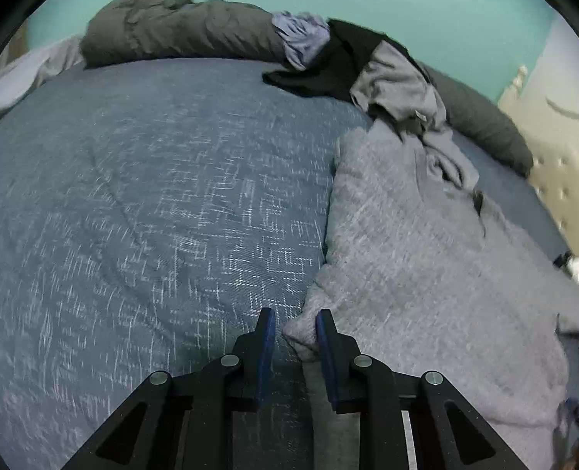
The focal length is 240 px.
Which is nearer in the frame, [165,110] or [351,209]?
[351,209]

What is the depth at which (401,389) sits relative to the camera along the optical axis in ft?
0.197

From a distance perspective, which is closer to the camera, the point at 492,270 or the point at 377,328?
the point at 377,328

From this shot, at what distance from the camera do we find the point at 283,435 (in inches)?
3.75

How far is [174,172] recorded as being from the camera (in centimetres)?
18.8

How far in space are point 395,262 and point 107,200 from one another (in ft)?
0.765

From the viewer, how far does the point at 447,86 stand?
0.549 metres

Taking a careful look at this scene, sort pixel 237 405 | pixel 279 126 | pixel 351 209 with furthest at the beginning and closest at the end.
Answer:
pixel 279 126 > pixel 351 209 > pixel 237 405

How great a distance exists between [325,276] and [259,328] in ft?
0.190

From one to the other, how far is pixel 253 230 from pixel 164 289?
7.5 cm

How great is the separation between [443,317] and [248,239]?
0.164 m

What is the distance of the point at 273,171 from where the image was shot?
0.219 metres

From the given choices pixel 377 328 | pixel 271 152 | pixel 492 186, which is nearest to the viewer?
pixel 377 328

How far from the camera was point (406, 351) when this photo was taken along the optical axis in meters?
0.127

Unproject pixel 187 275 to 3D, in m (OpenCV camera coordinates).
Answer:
(-0.063, 0.024, 0.134)

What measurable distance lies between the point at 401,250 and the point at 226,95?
33.2 cm

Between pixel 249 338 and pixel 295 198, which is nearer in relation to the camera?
pixel 249 338

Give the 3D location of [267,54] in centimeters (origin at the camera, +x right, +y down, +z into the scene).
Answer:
(-5.8, -46.8, 48.3)

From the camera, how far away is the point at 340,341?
8.9 cm

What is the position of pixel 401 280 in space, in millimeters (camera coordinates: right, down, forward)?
(81, 32, 156)

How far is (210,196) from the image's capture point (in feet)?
0.590

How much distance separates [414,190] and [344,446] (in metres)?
0.249

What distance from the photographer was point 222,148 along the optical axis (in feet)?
0.732
